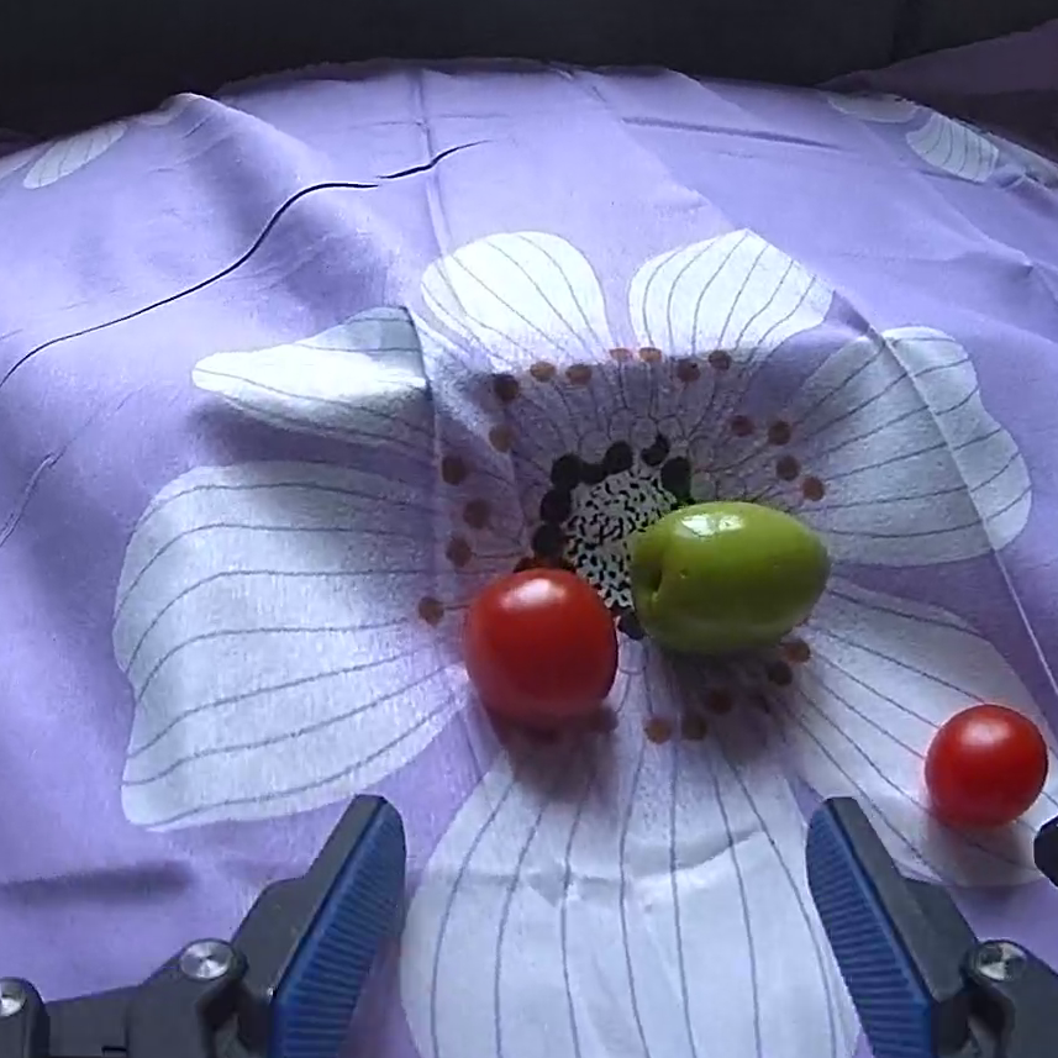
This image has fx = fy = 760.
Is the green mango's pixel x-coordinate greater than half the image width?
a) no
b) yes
b)
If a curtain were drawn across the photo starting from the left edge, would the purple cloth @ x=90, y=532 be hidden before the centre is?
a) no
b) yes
b)
